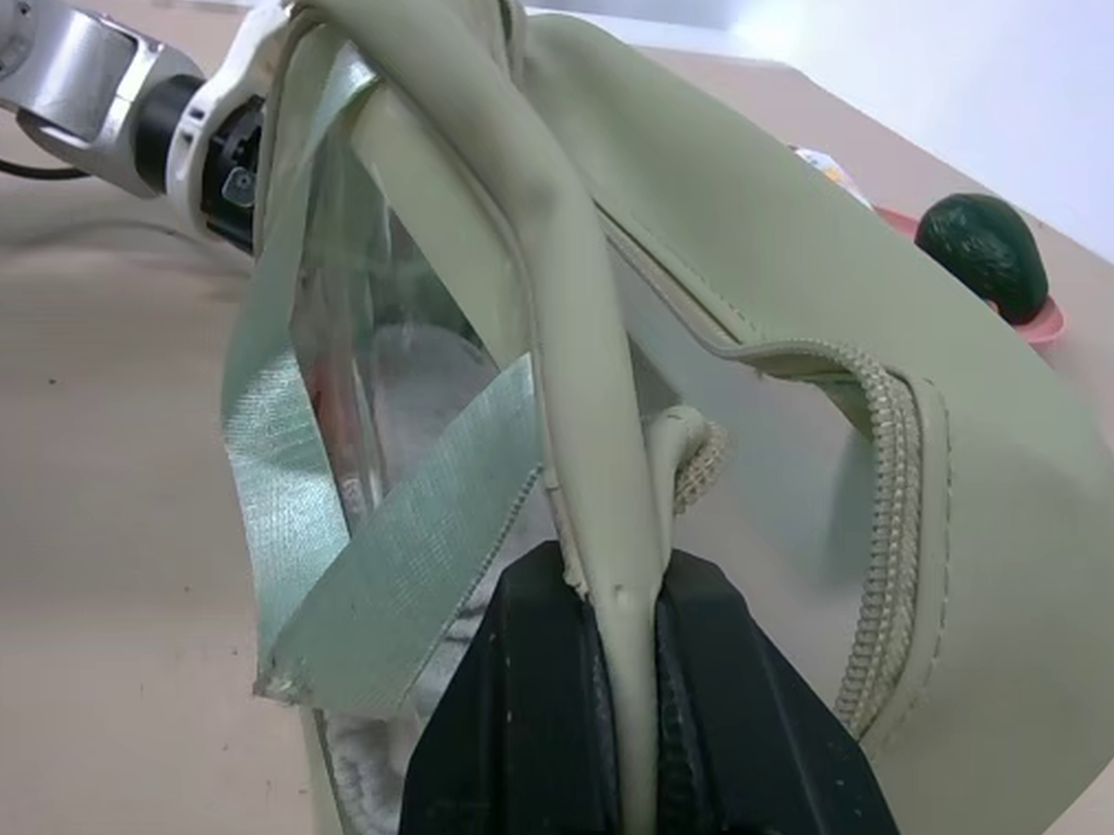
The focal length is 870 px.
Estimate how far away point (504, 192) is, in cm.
12.3
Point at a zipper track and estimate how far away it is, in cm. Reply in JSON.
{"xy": [890, 576], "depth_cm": 8.9}
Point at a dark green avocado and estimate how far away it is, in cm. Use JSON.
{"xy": [978, 238], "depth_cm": 49.9}
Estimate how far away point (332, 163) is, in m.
0.188
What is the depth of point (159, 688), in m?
0.223
